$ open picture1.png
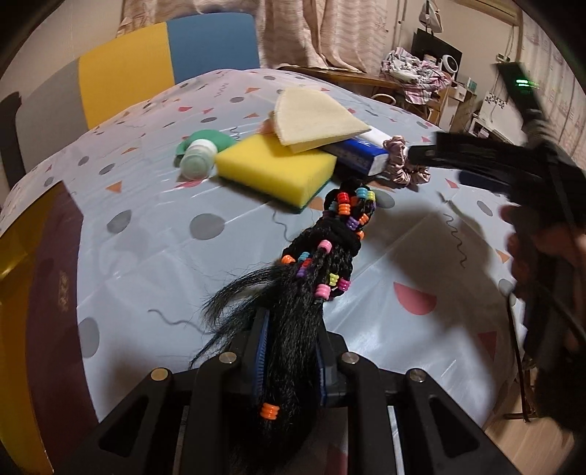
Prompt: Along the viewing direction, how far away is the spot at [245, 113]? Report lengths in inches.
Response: About 13.9 in from the camera.

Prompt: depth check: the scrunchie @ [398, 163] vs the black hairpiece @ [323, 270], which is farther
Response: Farther: the scrunchie

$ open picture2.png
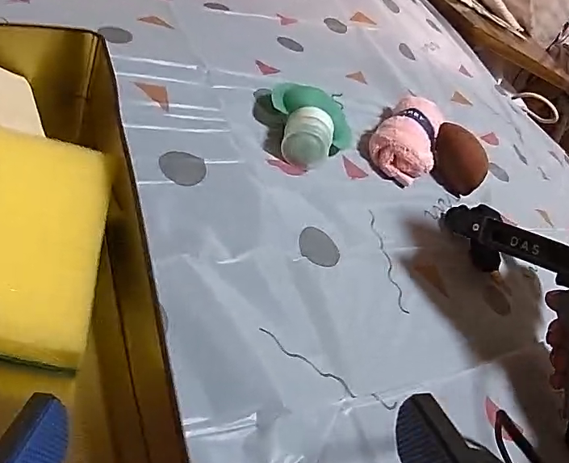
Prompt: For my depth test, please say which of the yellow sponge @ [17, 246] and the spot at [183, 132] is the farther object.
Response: That would be the spot at [183, 132].

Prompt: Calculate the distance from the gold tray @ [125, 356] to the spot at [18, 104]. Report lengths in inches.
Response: That's roughly 6.4 in.

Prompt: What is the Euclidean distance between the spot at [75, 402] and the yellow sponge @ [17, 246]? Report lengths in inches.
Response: My estimate is 2.7 in.

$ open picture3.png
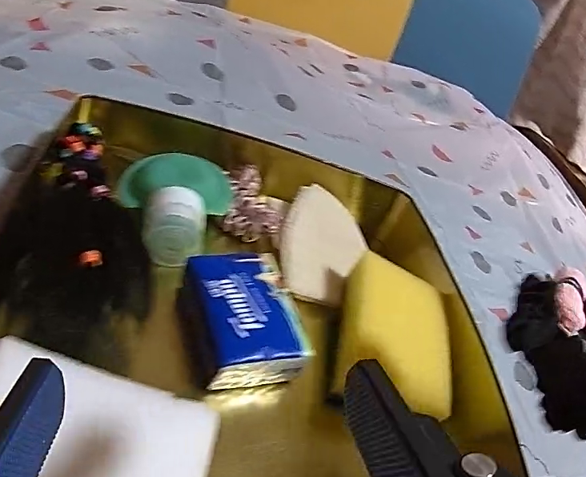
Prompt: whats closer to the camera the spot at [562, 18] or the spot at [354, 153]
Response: I'd say the spot at [354, 153].

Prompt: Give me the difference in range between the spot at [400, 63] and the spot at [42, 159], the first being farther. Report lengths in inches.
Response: Just about 32.1 in.

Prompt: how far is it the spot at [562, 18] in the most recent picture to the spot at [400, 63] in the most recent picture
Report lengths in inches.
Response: roughly 23.8 in

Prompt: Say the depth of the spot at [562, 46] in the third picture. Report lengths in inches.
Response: 47.0 in.

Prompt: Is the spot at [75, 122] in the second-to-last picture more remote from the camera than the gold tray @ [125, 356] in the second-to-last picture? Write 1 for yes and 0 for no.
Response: 1

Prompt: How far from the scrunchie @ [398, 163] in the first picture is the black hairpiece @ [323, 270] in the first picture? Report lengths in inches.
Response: Approximately 6.9 in.

